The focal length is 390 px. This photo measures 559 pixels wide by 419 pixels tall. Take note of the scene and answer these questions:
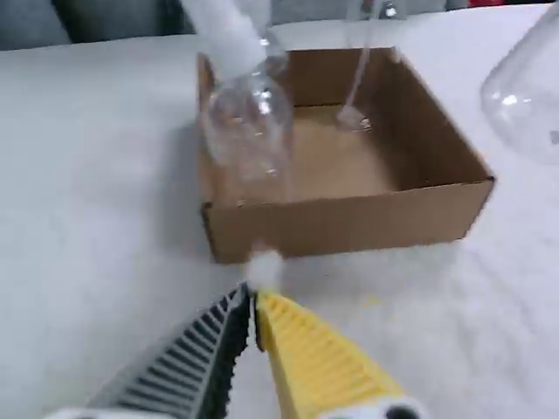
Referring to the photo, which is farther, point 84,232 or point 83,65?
point 83,65

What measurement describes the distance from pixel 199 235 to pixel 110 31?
31.8 cm

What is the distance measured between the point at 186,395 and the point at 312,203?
5.65 inches

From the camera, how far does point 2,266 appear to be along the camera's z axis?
0.24m

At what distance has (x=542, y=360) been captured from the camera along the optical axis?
0.20 meters

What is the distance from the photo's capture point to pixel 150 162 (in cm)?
30.6

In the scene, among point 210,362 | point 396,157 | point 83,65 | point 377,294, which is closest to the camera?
point 210,362

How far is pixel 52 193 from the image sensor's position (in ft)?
0.94

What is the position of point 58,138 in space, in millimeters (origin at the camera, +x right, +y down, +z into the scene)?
(-183, -60, 326)

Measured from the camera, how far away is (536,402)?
189 millimetres

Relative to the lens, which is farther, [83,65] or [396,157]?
[83,65]

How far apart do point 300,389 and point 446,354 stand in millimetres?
149

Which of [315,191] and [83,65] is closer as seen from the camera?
[315,191]

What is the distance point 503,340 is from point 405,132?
0.17 metres

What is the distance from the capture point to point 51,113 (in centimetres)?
34.8

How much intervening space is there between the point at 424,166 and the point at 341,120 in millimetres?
88

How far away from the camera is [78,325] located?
220 millimetres

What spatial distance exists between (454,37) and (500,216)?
26.4 centimetres

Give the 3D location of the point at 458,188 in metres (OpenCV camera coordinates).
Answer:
(0.098, -0.013, 0.219)

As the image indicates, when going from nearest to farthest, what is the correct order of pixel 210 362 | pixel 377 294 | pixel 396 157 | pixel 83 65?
pixel 210 362
pixel 377 294
pixel 396 157
pixel 83 65

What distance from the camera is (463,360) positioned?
202mm

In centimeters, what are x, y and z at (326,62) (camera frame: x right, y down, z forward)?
(3.7, -12.1, 32.3)

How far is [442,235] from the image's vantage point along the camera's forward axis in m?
0.25
